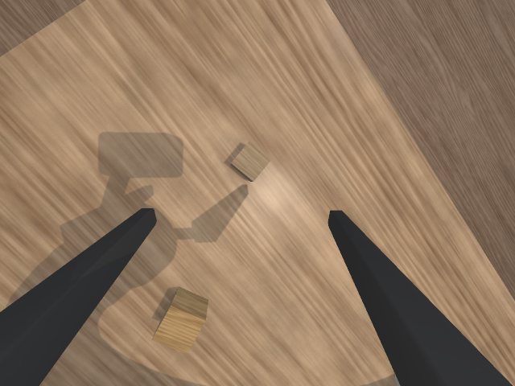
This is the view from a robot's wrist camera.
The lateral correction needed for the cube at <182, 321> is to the left.
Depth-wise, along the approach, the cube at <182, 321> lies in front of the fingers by 3.3 cm.
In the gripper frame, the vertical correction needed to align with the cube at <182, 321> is 14.1 cm down.
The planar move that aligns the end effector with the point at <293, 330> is 5.2 cm right and 20.9 cm down.
